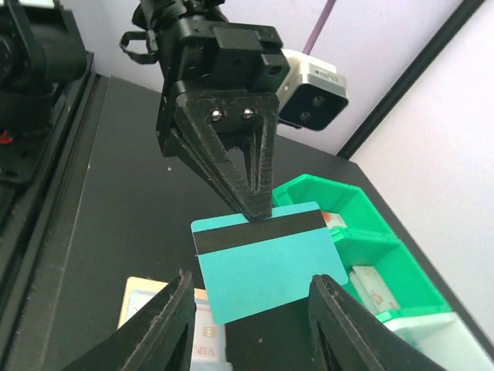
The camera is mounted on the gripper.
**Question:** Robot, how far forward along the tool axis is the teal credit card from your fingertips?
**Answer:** about 5.8 centimeters

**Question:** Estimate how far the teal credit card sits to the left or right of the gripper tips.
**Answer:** 0.5 centimeters to the right

